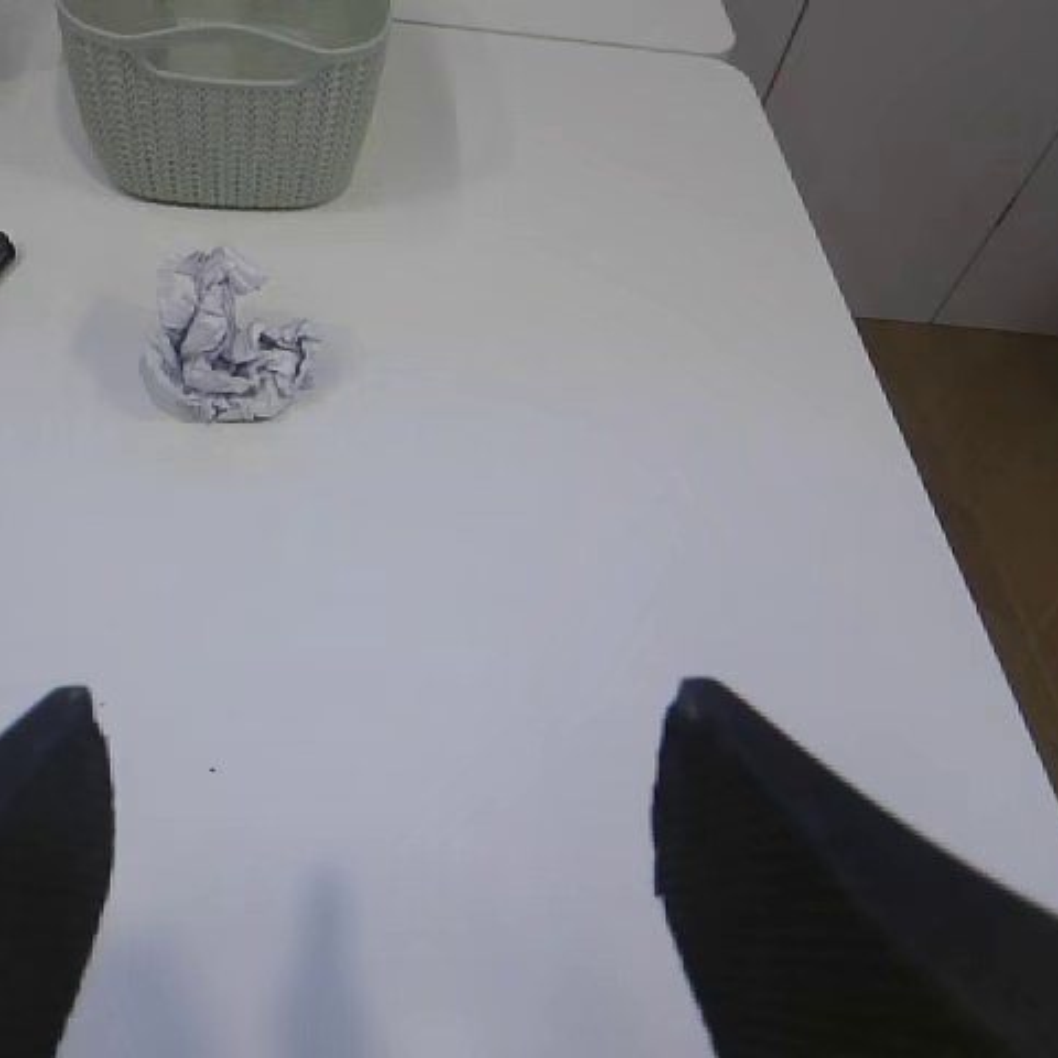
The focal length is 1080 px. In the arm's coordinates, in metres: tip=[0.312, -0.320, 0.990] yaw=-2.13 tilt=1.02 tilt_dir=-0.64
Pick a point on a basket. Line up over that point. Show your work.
Basket: pixel (232, 104)
Going straight down, the gripper lands at: (268, 1016)
Offset right in the picture: about -0.033 m
Offset up in the picture: about 0.363 m
Picture right, in the arm's axes = (cos(yaw), sin(yaw)) = (cos(-2.13), sin(-2.13)) = (-0.531, -0.848)
Picture up, in the arm's axes = (-sin(yaw), cos(yaw)) = (0.848, -0.531)
Move = offset right * picture right + offset up * picture up = -0.033 * (-0.531, -0.848) + 0.363 * (0.848, -0.531) = (0.325, -0.165) m
Goal = tip + move = (0.312, -0.320) + (0.325, -0.165) = (0.637, -0.485) m
Distance to move = sqrt(0.325^2 + (-0.165)^2) = 0.364 m
Lined up to begin with (within 0.02 m)? 0.364 >= 0.02, so no
